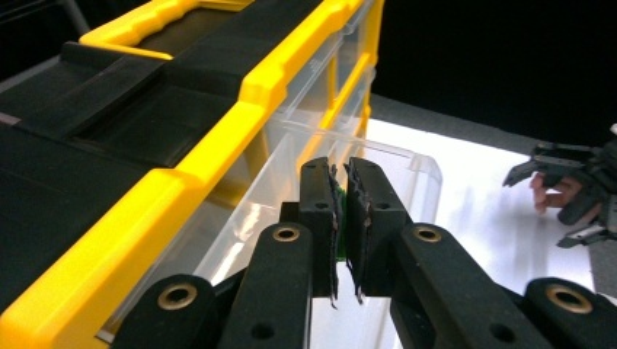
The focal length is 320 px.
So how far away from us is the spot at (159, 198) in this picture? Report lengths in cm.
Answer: 11.2 cm from the camera.
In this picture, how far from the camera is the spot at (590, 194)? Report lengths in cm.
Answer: It's roughly 37.4 cm from the lens.
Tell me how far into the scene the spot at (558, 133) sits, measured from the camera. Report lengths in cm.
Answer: The spot at (558, 133) sits about 132.2 cm away.
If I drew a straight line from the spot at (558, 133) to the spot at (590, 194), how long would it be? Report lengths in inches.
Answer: Somewhere around 47.5 in.
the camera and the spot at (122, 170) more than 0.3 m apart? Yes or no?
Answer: no
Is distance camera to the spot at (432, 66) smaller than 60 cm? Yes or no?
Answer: no
